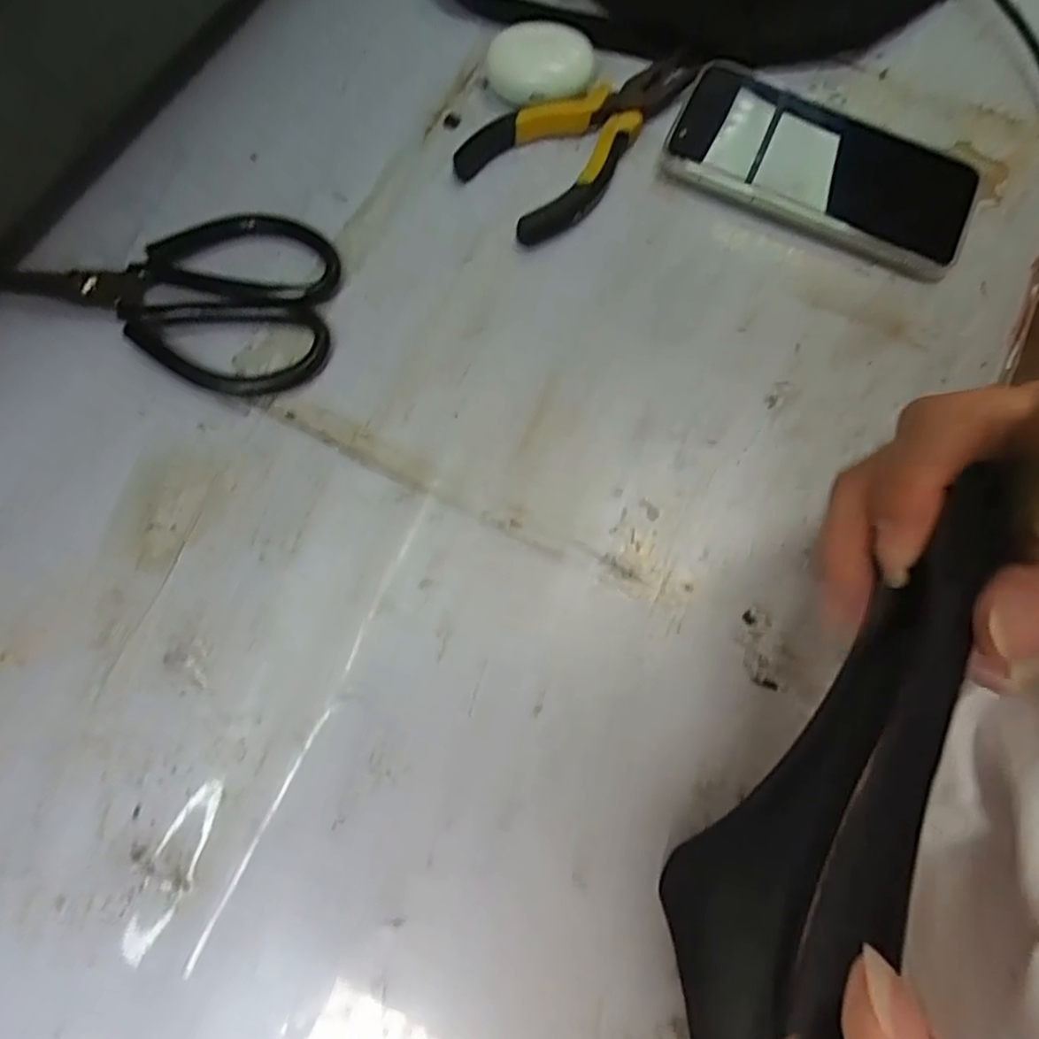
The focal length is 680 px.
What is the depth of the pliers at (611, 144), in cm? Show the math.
Edges: (518, 242), (699, 64)
Actual size across the line of sight ≈ 13.9 cm
Size in pixels = √((699 - 518)² + (242 - 64)²) = 254 px
Distance from the camera = focal length · actual size / size in pixels = 680 · 13.9 / 254 = 37.2 cm
